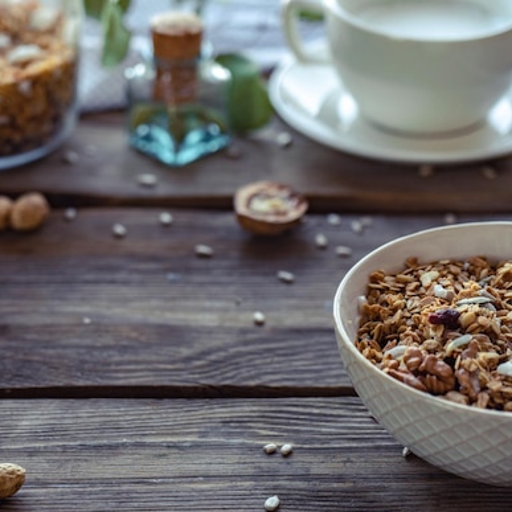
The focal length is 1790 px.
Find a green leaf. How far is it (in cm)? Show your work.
Position in the image: (246, 94)
Edges: (236, 54), (254, 128)
Size in pixels = √((254 − 236)² + (128 − 54)²) = 76 px
Real size ≈ 4.1 cm
Depth = focal length × real size / size in pixels = 1790 × 4.1 / 76 = 96.6 cm
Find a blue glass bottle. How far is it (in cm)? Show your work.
Position in the image: (177, 95)
Edges: (176, 12), (179, 166)
Size in pixels = √((179 − 176)² + (166 − 12)²) = 154 px
Real size ≈ 8.2 cm
Depth = focal length × real size / size in pixels = 1790 × 8.2 / 154 = 95.3 cm
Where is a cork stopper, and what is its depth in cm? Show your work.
Position in the image: (176, 36)
Edges: (151, 28), (201, 42)
Size in pixels = √((201 − 151)² + (42 − 28)²) = 52 px
Real size ≈ 2.7 cm
Depth = focal length × real size / size in pixels = 1790 × 2.7 / 52 = 92.9 cm
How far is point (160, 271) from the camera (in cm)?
87.4
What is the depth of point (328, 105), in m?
0.967
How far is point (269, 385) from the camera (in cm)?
79.6
